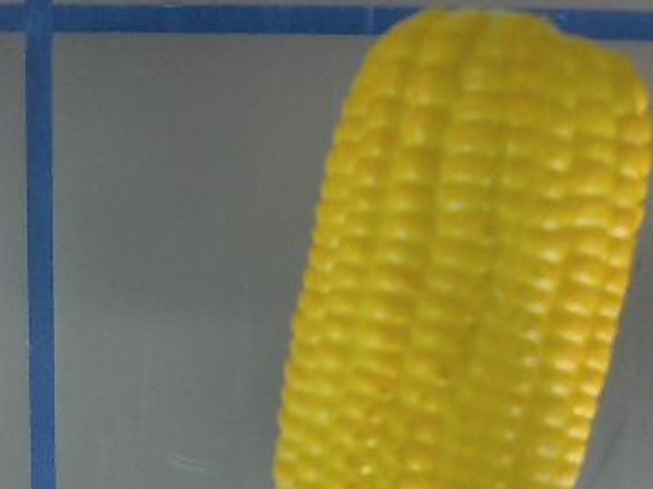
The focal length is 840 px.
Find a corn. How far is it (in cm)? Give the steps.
Position in the image: (479, 213)
Opposite edges: (292, 354), (591, 416)
Span in pixels = √((591 - 292)² + (416 - 354)²) = 305 px
Real span ≈ 4.8 cm
Distance = focal length × real span / span in pixels = 840 × 4.8 / 305 = 13.2 cm
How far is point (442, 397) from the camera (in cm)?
12.6
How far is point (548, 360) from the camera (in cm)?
12.5
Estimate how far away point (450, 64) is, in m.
0.12
